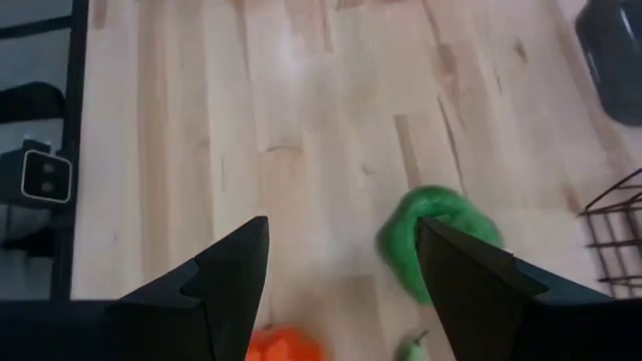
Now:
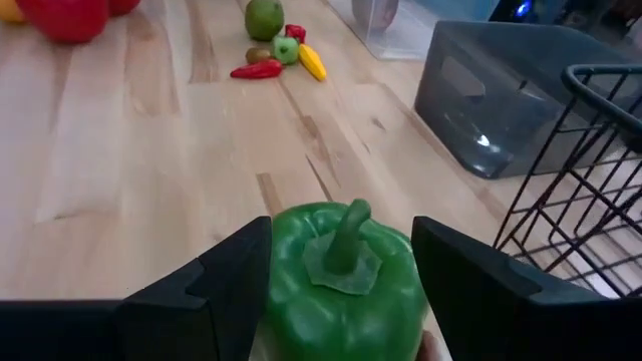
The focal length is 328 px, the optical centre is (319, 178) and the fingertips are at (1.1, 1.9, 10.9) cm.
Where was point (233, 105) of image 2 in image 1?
[377, 35]
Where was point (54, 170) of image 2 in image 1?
[258, 112]
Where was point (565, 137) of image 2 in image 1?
out of view
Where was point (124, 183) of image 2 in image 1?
[302, 124]
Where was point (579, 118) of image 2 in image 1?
out of view
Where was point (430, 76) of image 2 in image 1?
out of view
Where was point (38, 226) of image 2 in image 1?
[260, 156]
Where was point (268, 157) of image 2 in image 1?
[405, 98]
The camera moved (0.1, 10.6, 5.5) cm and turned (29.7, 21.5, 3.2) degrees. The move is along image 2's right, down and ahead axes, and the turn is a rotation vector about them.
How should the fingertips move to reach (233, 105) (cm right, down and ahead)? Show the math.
Same point in image 1: (377, 35)
Lens distortion: small
Without the rotation = (377, 35) rotated by (-29.7, -21.5, -3.2) degrees = (247, 215)
Disparity in y = 215 - 105 = 110 px
Pixels from centre = 215 - 178 = 37 px
Depth = (focal length × move down - pixels from centre × move ahead) / disparity = (328 × 10.6 - 37 × 5.5) / 110 = (3476.8 - 203.5) / 110 = 3273.3 / 110 = 29.8 cm
Right of the camera = (x - centre x) × depth / focal length = (233 - 319) × 29.8 / 328 = -7.8 cm
Down from the camera = (y - centre y) × depth / focal length = (105 - 178) × 29.8 / 328 = -6.6 cm
Offset = (right, down, depth) - fingertips = (-7.8, -6.6, 29.8) - (1.1, 1.9, 10.9) = (-8.9, -8.5, 18.9) cm
Between the fingers? no
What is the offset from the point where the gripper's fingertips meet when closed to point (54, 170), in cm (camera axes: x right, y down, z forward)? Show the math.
Same point in image 1: (258, 112)
Lens distortion: small
Without the rotation = (258, 112) rotated by (-29.7, -21.5, -3.2) degrees = (106, 301)
Disparity in y = 301 - 170 = 131 px
Pixels from centre = 301 - 178 = 123 px
Depth = (focal length × move down - pixels from centre × move ahead) / disparity = (328 × 10.6 - 123 × 5.5) / 131 = (3476.8 - 676.5) / 131 = 2800.3 / 131 = 21.4 cm
Right of the camera ≈ -17.5 cm
Down from the camera ≈ -0.5 cm
Offset = (right, down, depth) - fingertips = (-17.5, -0.5, 21.4) - (1.1, 1.9, 10.9) = (-18.6, -2.4, 10.5) cm
Between the fingers? no
